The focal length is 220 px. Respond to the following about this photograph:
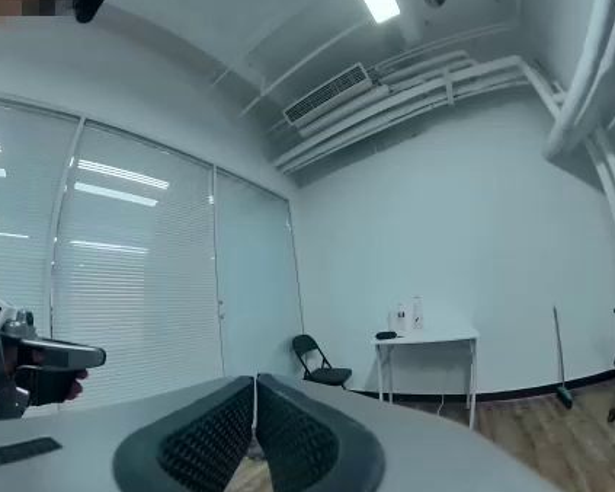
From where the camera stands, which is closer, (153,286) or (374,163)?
(153,286)

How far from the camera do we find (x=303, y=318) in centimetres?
243.8

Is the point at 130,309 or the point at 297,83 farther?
the point at 297,83

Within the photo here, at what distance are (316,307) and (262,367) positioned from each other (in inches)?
39.05

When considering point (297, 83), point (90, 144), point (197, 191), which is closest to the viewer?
point (90, 144)

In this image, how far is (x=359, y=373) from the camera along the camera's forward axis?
2214 millimetres

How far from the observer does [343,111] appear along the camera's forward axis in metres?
2.101

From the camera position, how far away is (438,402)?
1.769 m

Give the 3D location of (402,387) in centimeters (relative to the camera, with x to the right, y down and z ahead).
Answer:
(102.5, 139.9, 197.5)

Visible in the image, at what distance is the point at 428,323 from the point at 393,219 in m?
1.088

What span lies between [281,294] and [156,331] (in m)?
1.301

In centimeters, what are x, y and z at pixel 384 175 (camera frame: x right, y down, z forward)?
(87.3, -78.5, 245.1)

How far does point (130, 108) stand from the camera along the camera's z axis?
120.9cm

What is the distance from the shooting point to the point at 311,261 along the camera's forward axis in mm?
2711

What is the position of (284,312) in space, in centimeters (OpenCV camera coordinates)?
(-22.5, 67.7, 217.8)

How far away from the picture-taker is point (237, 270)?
5.838 ft

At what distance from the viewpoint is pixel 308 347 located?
2211 mm

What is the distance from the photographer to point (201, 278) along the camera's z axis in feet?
4.759

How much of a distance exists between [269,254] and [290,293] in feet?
1.619

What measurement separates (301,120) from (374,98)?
0.755 metres

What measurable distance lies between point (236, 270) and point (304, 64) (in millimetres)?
2292

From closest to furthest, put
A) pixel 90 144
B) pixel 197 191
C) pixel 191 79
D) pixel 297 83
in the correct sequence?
pixel 90 144
pixel 197 191
pixel 191 79
pixel 297 83
